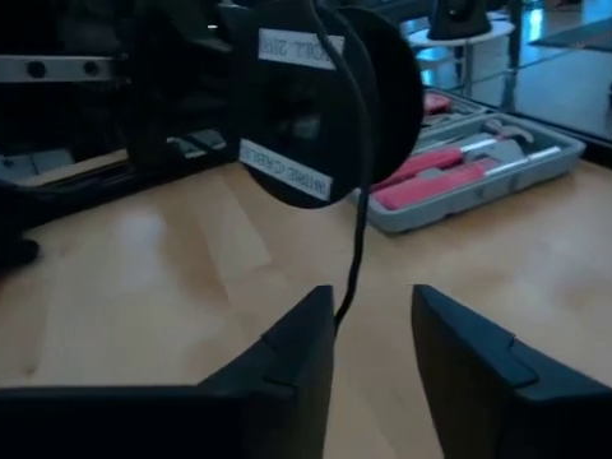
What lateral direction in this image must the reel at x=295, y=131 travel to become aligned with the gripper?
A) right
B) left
A
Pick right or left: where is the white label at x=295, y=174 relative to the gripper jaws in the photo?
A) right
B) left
B
